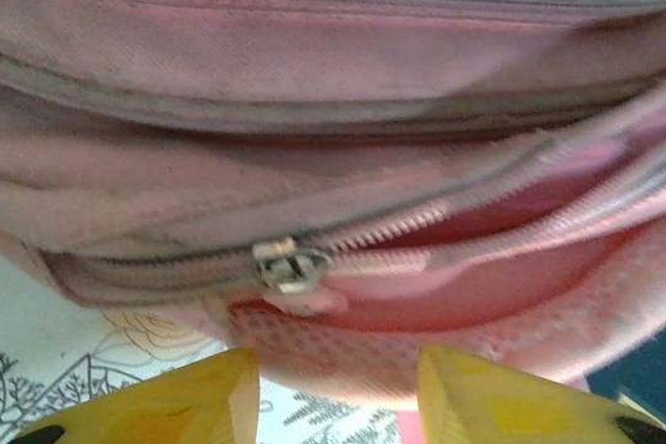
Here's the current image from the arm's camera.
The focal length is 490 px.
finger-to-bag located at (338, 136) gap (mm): 52
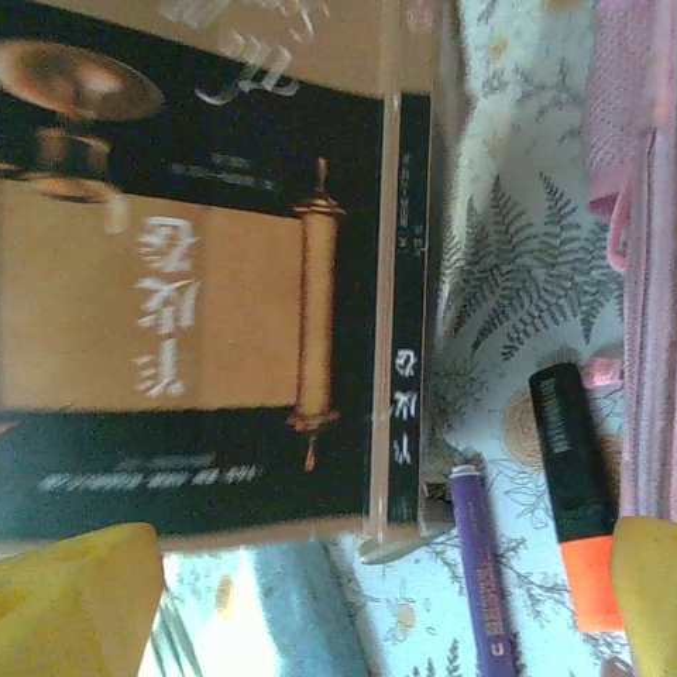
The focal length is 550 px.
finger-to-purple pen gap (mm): 181
